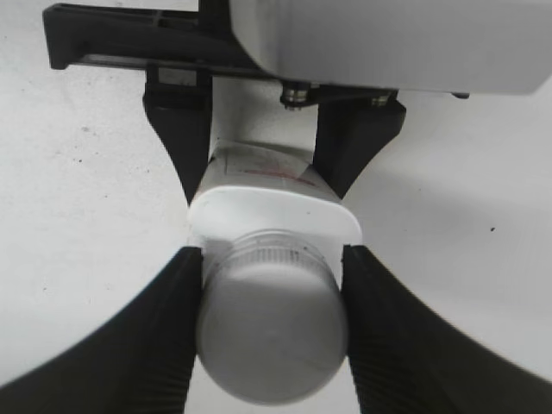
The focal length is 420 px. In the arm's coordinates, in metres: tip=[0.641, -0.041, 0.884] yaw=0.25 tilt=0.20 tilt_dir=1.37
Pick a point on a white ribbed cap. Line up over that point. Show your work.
White ribbed cap: at (271, 331)
Going straight down, the gripper lands at: (274, 280)
Gap right in the picture ≈ -0.002 m
Gap up in the picture ≈ -0.006 m
Picture right, in the arm's axes = (cos(yaw), sin(yaw)) = (cos(0.25), sin(0.25)) = (0.969, 0.247)
Picture up, in the arm's axes = (-sin(yaw), cos(yaw)) = (-0.247, 0.969)
Move = gap right × picture right + gap up × picture up = -0.002 × (0.969, 0.247) + (-0.006) × (-0.247, 0.969) = (0.000, -0.006) m
Target = tip + move = (0.641, -0.041) + (0.000, -0.006) = (0.641, -0.047) m
Length of the move = √(0.000² + (-0.006)²) = 0.006 m
Lined up before the move (within 0.02 m)? 0.006 < 0.02, so yes
